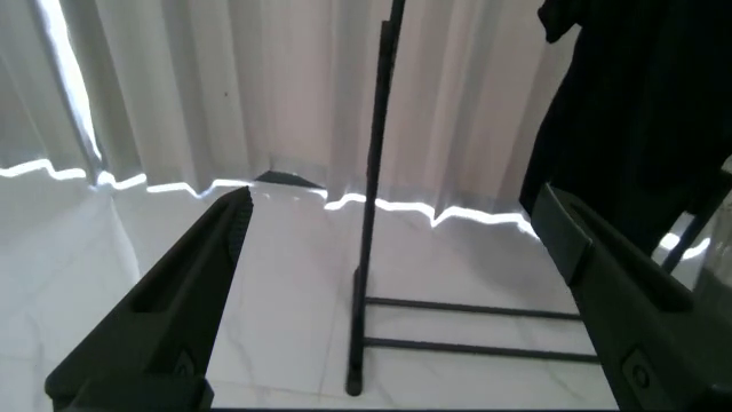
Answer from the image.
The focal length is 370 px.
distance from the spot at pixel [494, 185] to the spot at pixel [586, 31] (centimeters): 90.5
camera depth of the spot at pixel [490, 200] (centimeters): 162.8
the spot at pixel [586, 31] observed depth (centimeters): 73.5
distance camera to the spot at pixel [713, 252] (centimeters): 85.2
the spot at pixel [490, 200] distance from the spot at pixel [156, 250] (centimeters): 131.3
